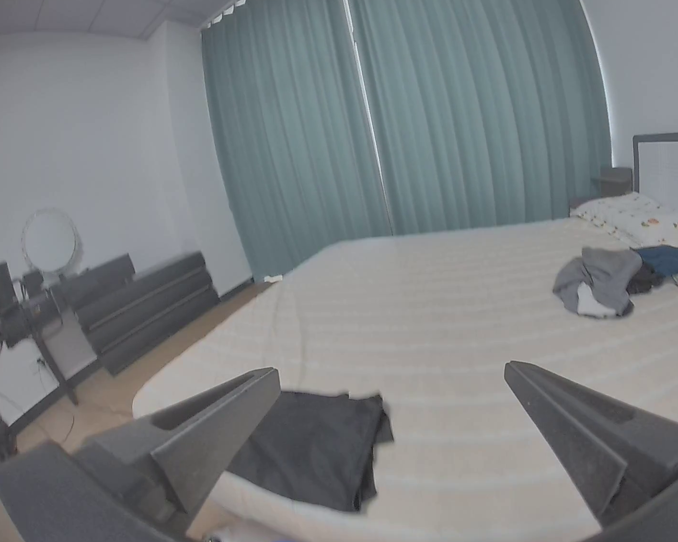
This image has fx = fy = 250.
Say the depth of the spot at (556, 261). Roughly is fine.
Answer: 68 cm
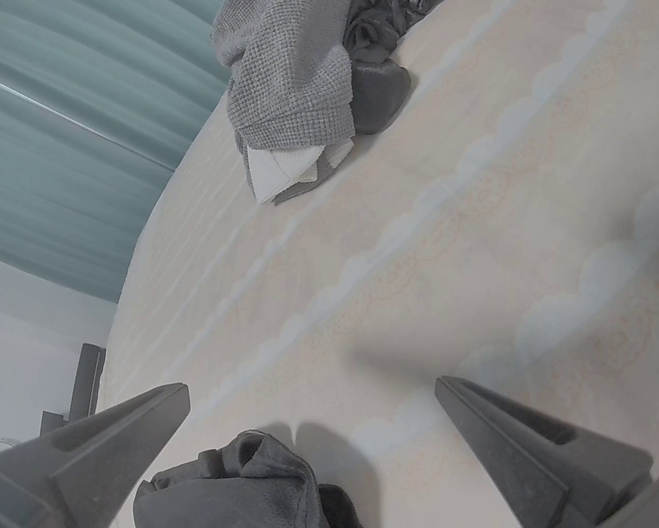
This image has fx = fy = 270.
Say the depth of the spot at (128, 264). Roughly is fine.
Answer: 184 cm
